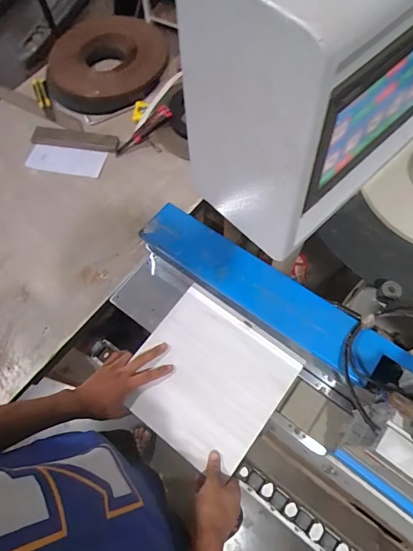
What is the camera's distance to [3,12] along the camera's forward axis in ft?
6.180

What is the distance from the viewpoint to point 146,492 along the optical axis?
0.506m

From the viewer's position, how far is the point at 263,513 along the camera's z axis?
1.447 metres

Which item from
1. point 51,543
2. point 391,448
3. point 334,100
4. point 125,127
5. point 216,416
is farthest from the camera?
point 125,127

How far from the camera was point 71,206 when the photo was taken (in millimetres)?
947

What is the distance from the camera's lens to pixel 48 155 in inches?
39.12

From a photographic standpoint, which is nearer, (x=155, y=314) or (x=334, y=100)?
(x=334, y=100)

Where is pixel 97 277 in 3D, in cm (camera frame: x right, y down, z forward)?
(-25.2, 0.3, 86.8)

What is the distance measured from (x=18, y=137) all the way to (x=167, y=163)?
40.4 cm

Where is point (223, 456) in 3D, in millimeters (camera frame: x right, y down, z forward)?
(30, 329, 681)

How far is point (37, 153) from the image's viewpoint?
99.4 cm

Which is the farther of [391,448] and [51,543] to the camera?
[391,448]

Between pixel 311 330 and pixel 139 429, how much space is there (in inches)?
42.91

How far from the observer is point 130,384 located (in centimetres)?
70.7

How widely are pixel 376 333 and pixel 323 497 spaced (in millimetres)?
1016

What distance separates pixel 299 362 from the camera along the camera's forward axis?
29.31 inches

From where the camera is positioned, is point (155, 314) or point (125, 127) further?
point (125, 127)

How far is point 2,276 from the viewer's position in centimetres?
87.9

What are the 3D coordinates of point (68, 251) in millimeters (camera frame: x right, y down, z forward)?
(-327, -58, 888)

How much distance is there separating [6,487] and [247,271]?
0.529 metres

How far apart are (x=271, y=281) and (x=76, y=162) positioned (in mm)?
610

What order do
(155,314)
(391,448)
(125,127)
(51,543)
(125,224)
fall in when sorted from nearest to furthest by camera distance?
(51,543), (391,448), (155,314), (125,224), (125,127)

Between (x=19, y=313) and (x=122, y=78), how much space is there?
28.65 inches
